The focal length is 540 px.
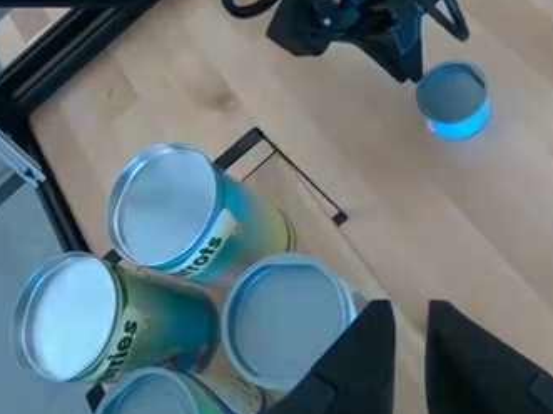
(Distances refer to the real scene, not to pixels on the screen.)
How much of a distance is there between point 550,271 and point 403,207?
14.3 centimetres

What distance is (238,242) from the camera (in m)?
0.308

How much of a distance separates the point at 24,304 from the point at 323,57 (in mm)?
400

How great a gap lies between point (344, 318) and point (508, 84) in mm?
344

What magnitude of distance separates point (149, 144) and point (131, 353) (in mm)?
404

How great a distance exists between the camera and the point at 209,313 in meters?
0.361

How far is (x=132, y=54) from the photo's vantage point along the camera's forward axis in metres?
0.730

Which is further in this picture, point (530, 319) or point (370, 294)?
point (530, 319)

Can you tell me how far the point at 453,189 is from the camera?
48.0 cm

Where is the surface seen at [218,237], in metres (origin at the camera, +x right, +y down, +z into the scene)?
(-0.029, 0.016, 0.292)

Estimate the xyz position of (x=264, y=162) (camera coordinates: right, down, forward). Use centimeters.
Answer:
(-0.6, -3.1, 38.5)

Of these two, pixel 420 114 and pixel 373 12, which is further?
pixel 420 114

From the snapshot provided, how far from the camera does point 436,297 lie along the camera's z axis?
0.455m

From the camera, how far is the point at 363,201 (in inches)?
20.36

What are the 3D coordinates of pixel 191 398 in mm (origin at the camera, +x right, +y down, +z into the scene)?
(-40, 92, 267)

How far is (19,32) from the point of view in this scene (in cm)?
84.7

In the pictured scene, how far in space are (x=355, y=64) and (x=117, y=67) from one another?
324mm

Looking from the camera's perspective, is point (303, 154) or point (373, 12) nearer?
point (373, 12)

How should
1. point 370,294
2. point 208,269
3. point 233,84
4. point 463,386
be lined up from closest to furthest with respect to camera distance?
point 463,386
point 208,269
point 370,294
point 233,84

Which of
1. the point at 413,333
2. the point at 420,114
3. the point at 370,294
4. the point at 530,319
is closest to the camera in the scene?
the point at 370,294

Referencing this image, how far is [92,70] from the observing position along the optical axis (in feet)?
2.471

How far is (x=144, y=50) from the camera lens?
2.371 feet

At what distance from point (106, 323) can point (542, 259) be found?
336 mm
